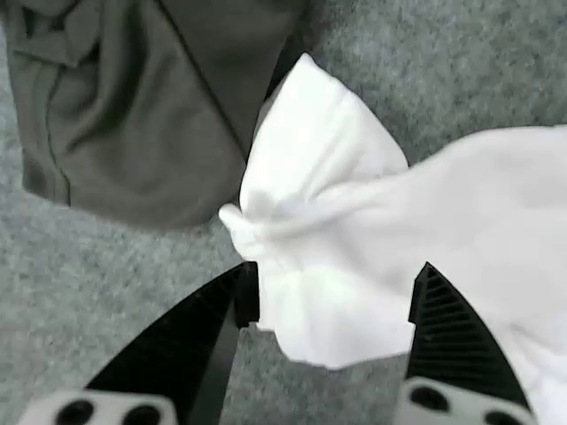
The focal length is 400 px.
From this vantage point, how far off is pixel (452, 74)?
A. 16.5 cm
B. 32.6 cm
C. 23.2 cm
A
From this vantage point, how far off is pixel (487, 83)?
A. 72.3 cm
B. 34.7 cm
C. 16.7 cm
C
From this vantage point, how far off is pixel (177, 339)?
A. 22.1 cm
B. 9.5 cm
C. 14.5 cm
B
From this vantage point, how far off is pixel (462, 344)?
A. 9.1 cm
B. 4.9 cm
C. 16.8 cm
A
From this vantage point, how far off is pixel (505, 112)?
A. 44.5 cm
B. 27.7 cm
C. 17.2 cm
C
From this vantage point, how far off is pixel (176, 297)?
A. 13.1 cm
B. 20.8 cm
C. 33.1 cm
B
